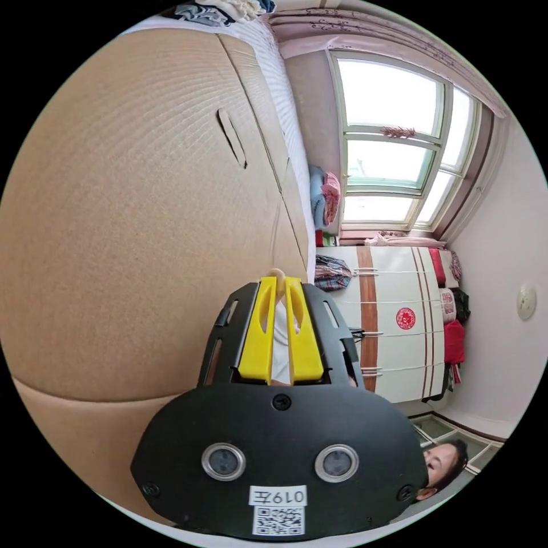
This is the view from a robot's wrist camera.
- What depth does the camera see pixel (362, 174) at, in m? Number only.
= 2.96
- From the camera, how far is pixel (238, 242), in m? Number only.
= 0.35
- From the camera, how far is pixel (325, 263), in m? Number only.
= 3.71
- Camera distance of pixel (405, 307), in m? Number only.
= 2.97
- Depth of pixel (352, 165) from the viewer, in m? Number only.
= 2.77
- Pixel (154, 382) or pixel (210, 286): which one is farther away from the camera?
= pixel (210, 286)
